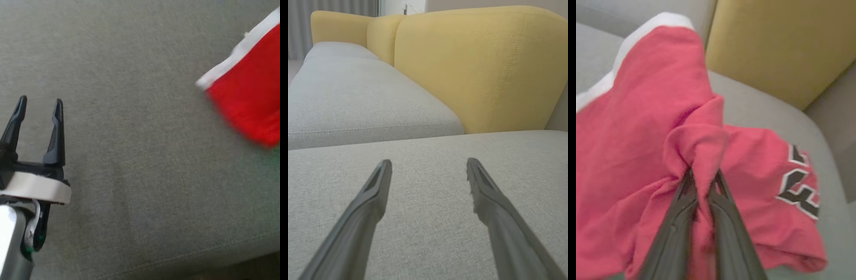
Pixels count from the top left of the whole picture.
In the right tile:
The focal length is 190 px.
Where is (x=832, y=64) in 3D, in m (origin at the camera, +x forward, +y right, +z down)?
(0.439, 0.250, -0.162)

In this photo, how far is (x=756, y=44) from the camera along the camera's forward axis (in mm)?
423

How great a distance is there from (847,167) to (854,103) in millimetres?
141

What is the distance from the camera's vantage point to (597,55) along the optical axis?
0.29 meters

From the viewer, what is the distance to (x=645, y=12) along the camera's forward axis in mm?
486

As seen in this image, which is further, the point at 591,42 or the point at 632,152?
the point at 591,42

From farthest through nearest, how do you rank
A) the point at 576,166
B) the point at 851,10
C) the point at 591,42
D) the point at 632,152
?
the point at 851,10 → the point at 591,42 → the point at 576,166 → the point at 632,152

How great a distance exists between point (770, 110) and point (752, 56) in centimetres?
13.3

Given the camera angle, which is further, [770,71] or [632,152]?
[770,71]

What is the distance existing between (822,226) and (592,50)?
43.6 centimetres

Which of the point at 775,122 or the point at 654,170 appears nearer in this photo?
the point at 654,170

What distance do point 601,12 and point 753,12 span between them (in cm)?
34.9

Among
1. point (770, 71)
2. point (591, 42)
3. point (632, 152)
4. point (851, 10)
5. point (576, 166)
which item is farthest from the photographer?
point (770, 71)

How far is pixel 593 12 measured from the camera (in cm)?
44.1

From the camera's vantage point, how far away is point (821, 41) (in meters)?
0.41

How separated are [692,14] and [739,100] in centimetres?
37.8

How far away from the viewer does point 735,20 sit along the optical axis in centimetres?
41.7

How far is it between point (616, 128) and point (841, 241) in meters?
0.33

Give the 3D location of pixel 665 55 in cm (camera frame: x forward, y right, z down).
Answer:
(11.2, -2.9, -4.9)

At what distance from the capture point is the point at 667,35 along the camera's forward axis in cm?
11.3

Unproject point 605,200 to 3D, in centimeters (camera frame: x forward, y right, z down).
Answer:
(11.7, -7.3, 3.9)

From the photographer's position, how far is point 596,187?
116mm

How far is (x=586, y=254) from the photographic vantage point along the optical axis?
0.12 metres
